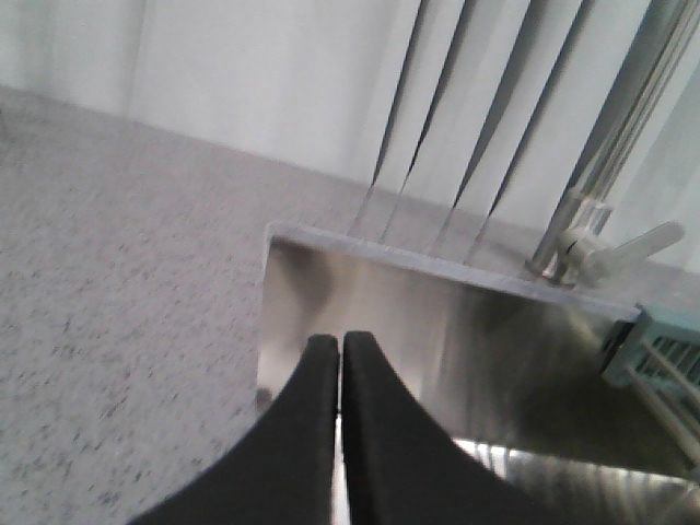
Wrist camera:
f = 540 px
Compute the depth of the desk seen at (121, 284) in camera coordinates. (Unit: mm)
315 mm.

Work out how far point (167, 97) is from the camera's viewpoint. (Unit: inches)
Roughly 22.6 in from the viewpoint.

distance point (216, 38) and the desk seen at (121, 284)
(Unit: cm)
That's roughly 33.5 cm.

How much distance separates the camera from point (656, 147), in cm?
66.3 cm.

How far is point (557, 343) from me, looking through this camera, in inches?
Roughly 21.4 in.

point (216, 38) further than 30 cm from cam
yes

